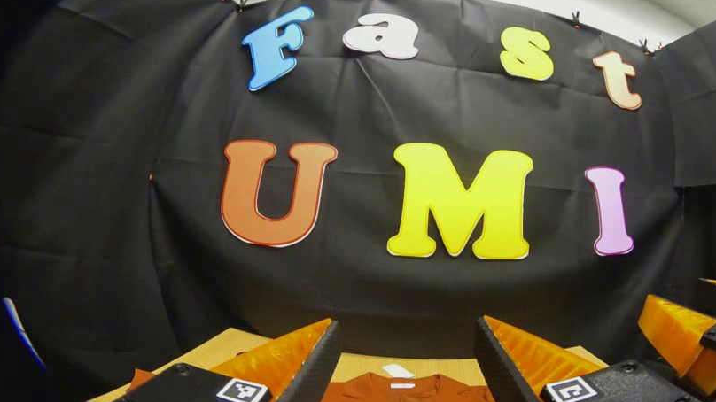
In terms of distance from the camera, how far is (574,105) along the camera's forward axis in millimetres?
606

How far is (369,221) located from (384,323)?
0.29m

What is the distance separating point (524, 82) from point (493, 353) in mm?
822

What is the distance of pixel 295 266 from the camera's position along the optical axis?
0.69m

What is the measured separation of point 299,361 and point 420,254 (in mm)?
578

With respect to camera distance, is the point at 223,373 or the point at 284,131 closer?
the point at 223,373

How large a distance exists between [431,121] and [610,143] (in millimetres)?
556

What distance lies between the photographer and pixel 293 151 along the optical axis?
27.91 inches

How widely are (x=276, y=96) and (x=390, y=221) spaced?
50.1cm

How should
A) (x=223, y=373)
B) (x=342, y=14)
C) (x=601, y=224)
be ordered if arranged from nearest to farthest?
1. (x=223, y=373)
2. (x=601, y=224)
3. (x=342, y=14)

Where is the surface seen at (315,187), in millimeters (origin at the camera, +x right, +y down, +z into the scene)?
(-105, -38, 692)

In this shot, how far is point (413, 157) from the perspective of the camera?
2.175 feet

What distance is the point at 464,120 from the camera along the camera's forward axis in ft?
2.15

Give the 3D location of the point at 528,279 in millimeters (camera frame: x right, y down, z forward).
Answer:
(419, 227, 591)

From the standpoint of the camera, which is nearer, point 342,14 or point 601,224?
point 601,224

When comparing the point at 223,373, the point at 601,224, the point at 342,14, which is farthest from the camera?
the point at 342,14

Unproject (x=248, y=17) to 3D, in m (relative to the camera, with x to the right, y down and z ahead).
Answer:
(-0.449, -0.755, 0.780)

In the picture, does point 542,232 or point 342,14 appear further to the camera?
point 342,14

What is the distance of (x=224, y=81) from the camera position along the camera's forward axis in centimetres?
76.3

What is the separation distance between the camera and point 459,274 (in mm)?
624

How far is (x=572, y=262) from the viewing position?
569mm

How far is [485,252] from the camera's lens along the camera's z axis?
61.9cm

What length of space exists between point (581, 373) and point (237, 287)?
0.81 meters
